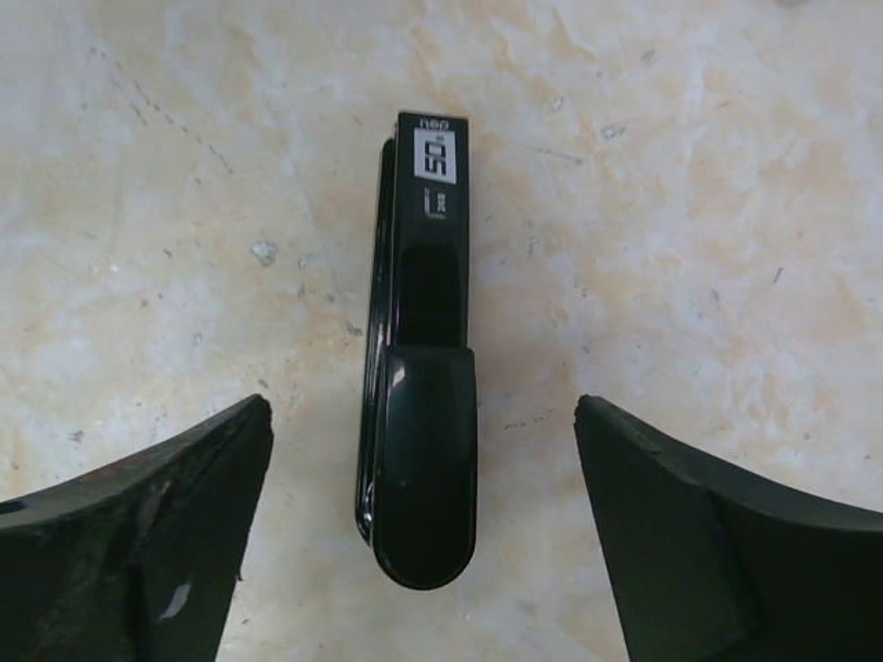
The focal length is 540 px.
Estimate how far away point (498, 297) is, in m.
0.21
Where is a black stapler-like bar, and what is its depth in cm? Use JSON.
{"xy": [418, 444], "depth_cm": 14.1}
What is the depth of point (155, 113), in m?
0.20
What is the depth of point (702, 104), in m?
0.23
